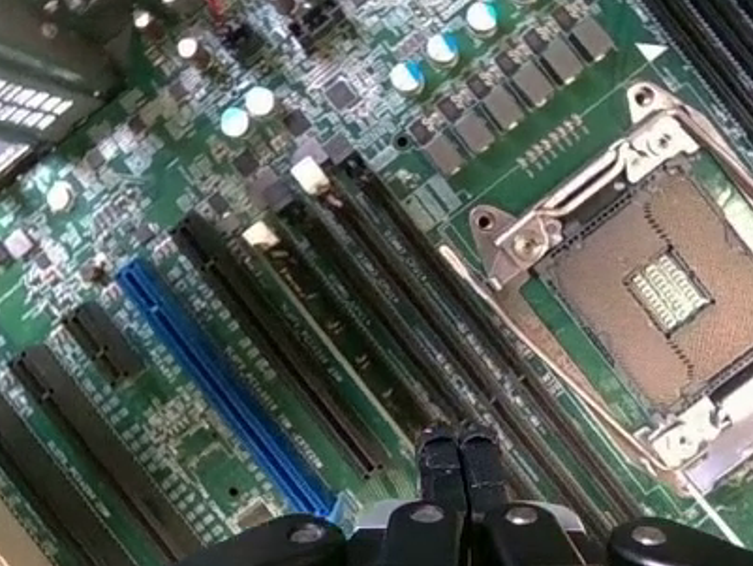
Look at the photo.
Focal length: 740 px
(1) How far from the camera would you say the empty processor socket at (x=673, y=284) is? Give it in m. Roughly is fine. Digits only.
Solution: 0.21
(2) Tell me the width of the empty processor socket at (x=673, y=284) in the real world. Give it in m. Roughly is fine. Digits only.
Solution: 0.05
